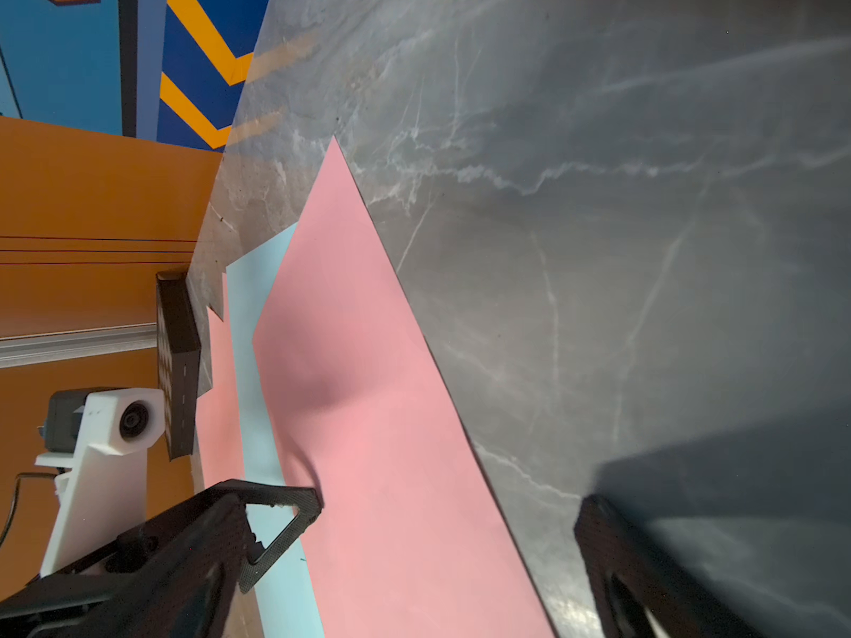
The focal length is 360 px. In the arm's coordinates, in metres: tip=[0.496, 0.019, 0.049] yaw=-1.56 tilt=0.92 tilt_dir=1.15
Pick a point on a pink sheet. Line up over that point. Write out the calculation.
Pink sheet: at (381, 441)
Spot straight below the gripper: (504, 463)
Offset right in the image ≈ -0.071 m
Offset up in the image ≈ -0.019 m (as if seen from straight overhead; perspective puts the point's pixel above the landing spot)
Image right, in the arm's axes = (cos(yaw), sin(yaw)) = (cos(-1.56), sin(-1.56)) = (0.011, -1.000)
Image up, in the arm's axes = (-sin(yaw), cos(yaw)) = (1.000, 0.011)
Move = offset right · image right + offset up · image up = -0.071 · (0.011, -1.000) + (-0.019) · (1.000, 0.011) = (-0.020, 0.071) m
New position = tip + move = (0.496, 0.019) + (-0.020, 0.071) = (0.476, 0.090) m
Length of the move = √((-0.020)² + 0.071²) = 0.074 m
Already lined up (within 0.02 m)? 0.074 ≥ 0.02, so no
